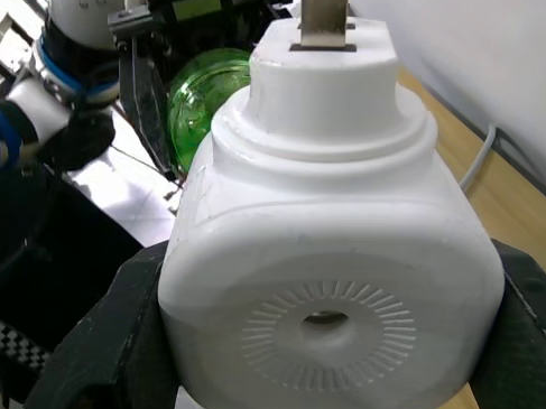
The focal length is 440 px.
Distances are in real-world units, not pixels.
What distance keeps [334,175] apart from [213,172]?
2.3 centimetres

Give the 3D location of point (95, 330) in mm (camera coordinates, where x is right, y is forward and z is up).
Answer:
(-27, 67, -19)

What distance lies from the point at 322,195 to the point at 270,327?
2.5cm

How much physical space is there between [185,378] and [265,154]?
0.04m

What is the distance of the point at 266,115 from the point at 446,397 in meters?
0.06

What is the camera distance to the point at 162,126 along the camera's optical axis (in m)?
0.17

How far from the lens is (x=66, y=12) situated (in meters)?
0.27

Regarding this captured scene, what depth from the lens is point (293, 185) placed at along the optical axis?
65mm

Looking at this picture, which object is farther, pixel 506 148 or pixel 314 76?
pixel 506 148

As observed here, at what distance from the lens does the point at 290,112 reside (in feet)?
0.21

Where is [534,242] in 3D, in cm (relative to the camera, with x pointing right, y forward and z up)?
(20.1, 33.4, -3.0)

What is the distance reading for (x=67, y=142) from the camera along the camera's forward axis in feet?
1.15

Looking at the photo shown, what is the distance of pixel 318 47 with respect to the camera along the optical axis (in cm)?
7.0

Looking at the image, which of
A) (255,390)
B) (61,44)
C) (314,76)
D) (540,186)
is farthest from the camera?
(540,186)

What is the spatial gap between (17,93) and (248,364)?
0.33 meters

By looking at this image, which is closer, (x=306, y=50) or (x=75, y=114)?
(x=306, y=50)

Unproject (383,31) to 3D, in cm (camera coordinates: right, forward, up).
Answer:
(2.0, 8.0, 3.2)

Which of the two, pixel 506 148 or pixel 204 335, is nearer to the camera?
pixel 204 335

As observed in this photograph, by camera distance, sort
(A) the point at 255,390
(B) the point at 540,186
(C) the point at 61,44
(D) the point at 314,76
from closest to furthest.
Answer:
(D) the point at 314,76
(A) the point at 255,390
(C) the point at 61,44
(B) the point at 540,186

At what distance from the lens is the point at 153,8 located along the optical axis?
184 millimetres

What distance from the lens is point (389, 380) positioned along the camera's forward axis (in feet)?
0.26

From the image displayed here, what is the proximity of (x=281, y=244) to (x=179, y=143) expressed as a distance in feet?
0.35

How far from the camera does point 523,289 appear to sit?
70mm
